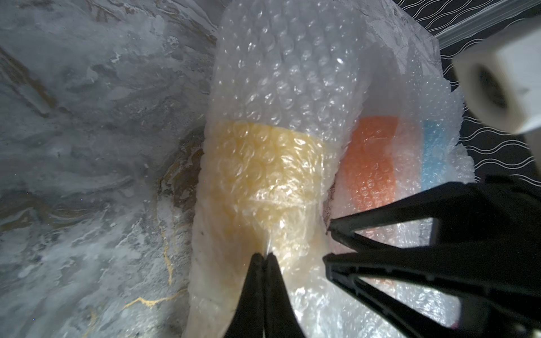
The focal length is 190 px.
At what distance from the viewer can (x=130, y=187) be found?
14.6 centimetres

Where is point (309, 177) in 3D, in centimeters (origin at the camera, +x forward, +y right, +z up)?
(10.6, 2.4, -0.8)

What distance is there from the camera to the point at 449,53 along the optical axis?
0.624 metres

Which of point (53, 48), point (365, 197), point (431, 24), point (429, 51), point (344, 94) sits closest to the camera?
point (344, 94)

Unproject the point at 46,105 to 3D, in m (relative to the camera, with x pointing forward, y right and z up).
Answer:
(0.126, -0.147, 0.035)

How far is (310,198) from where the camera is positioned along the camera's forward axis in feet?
0.359

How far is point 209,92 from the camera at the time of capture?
0.184 metres

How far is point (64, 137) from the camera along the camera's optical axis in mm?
129

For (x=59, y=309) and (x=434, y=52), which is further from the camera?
(x=434, y=52)

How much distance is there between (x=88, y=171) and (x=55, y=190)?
0.020m

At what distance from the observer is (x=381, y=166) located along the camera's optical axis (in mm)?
206

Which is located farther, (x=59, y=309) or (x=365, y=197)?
(x=365, y=197)

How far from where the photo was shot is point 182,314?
0.511ft

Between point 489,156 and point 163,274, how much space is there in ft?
2.778

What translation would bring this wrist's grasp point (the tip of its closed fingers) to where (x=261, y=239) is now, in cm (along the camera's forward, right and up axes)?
(1.0, -0.3, 1.0)

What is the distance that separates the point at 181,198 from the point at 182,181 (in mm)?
14

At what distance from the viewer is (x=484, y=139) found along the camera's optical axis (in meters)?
0.565

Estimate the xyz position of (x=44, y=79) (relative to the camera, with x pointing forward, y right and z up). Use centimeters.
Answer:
(12.6, -14.9, 5.2)

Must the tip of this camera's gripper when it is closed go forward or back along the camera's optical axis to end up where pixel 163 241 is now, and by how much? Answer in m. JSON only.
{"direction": "forward", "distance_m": 0.059}

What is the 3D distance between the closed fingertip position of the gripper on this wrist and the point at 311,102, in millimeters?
85

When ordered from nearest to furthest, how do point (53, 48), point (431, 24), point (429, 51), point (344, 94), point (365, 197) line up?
1. point (344, 94)
2. point (53, 48)
3. point (365, 197)
4. point (429, 51)
5. point (431, 24)

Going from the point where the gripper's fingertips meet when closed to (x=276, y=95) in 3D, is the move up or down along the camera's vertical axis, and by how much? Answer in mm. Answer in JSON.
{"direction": "up", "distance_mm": 83}

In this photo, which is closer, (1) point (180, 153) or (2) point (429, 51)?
(1) point (180, 153)

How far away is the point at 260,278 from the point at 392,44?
1.684 ft

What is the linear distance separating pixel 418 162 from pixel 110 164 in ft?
0.986

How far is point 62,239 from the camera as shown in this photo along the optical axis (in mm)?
124
